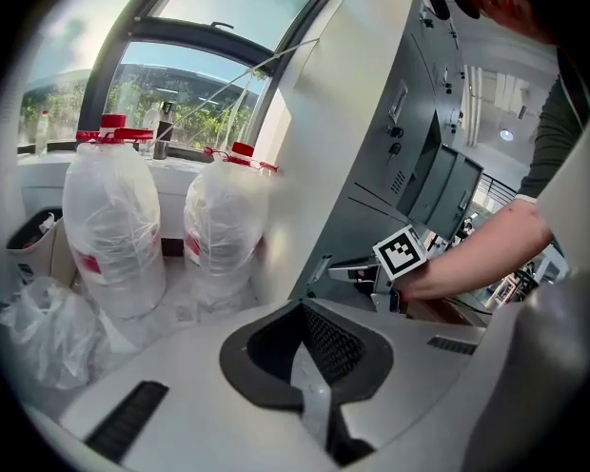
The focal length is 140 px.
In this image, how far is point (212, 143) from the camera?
63.6 cm

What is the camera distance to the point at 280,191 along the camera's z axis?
1.404 ft

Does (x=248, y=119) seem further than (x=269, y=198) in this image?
Yes

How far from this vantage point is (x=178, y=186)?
424 mm

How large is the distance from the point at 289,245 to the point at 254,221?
11.9 centimetres

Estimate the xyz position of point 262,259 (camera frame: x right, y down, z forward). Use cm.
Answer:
(-11.8, 8.4, 50.9)

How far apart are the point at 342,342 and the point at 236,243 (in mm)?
360

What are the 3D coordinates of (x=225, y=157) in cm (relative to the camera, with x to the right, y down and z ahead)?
(-18.3, -20.4, 32.6)

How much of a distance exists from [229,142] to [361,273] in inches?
34.43

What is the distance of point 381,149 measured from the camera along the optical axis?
24.7cm

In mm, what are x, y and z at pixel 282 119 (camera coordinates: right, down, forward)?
(-50, -443, 454)

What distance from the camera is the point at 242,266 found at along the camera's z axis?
0.45 m

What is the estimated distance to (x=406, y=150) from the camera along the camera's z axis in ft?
0.98

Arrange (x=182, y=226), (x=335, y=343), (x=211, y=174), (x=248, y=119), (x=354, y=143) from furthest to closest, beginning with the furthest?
(x=248, y=119), (x=182, y=226), (x=211, y=174), (x=354, y=143), (x=335, y=343)

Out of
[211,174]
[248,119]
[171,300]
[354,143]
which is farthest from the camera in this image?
[248,119]

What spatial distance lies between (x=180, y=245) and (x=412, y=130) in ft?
3.00

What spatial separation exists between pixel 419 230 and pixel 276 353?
3.497 ft

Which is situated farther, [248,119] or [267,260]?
[248,119]

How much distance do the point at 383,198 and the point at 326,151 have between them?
0.21 m

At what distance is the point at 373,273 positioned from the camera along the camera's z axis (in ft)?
0.80

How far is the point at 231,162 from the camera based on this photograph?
334mm

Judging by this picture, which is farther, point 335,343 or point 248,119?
point 248,119

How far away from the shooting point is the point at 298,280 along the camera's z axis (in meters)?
0.35
